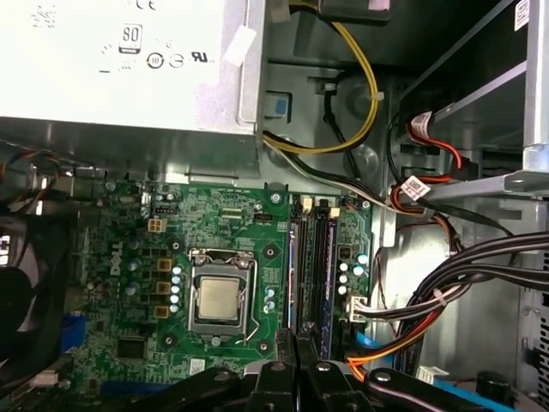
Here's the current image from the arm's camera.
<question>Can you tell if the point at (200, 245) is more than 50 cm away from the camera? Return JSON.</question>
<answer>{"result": false}</answer>
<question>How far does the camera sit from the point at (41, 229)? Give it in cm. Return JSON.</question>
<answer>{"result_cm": 19.7}</answer>
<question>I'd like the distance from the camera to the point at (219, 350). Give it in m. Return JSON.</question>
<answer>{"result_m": 0.269}</answer>
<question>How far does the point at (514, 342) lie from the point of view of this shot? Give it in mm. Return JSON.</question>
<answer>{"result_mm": 294}</answer>
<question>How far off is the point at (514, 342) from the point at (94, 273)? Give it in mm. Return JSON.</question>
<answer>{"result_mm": 360}</answer>
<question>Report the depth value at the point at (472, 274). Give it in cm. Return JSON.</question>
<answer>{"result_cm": 21.6}</answer>
